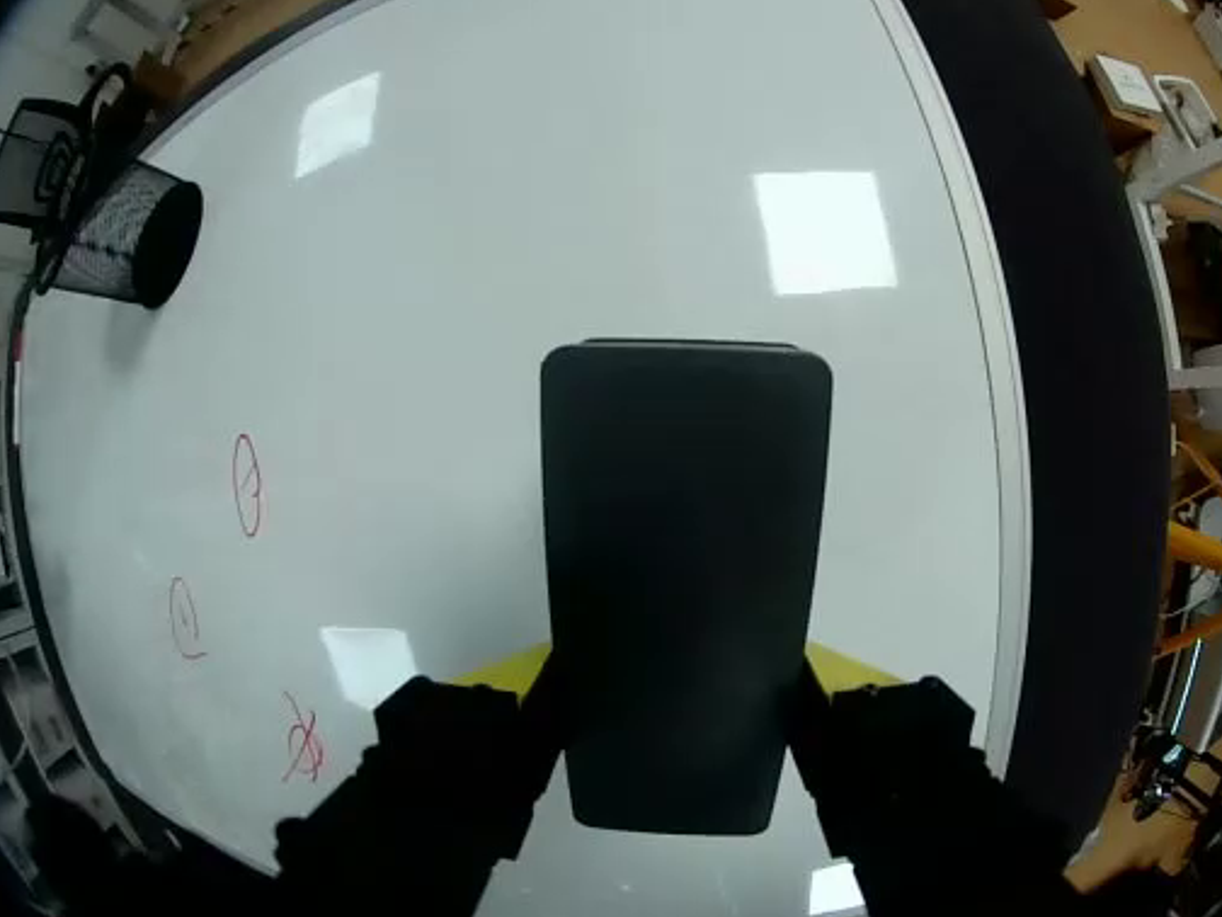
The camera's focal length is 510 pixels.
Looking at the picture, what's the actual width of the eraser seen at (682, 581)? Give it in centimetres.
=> About 5.0 centimetres, judging by the image.
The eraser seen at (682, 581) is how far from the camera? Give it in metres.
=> It's 0.091 metres away.
